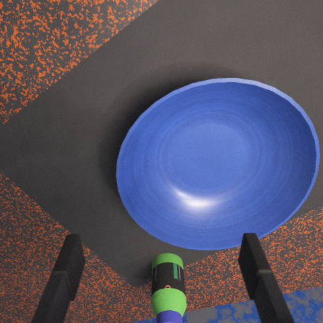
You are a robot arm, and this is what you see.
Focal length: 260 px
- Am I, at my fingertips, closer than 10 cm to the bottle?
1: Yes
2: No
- 2
